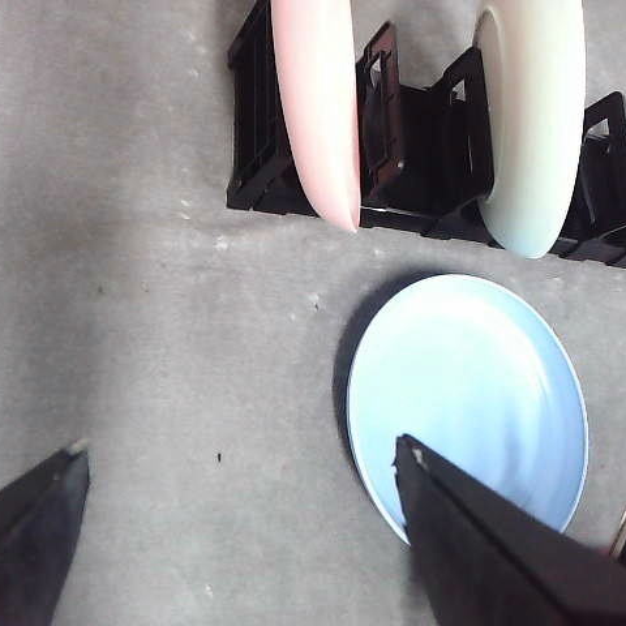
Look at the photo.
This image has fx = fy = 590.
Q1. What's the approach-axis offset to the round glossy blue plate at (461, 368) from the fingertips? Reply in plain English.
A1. In the pointing direction, the distance still to close between the jaws and the round glossy blue plate at (461, 368) is 0.293 meters.

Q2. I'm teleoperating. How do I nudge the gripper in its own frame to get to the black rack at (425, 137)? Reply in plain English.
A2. Measured from the fingertips in the gripper frame, the black rack at (425, 137) lies 0.138 meters to the right, 0.038 meters up and 0.365 meters forward.

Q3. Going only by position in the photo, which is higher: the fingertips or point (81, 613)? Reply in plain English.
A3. In the photo, the fingertips appear higher than point (81, 613).

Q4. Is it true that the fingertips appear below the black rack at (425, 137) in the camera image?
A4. Yes.

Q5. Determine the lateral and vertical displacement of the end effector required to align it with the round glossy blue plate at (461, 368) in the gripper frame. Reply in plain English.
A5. In the end effector's frame, pointing the fingers straight at the round glossy blue plate at (461, 368) calls for a shift of 0.160 meters to the right and 0.121 meters down.

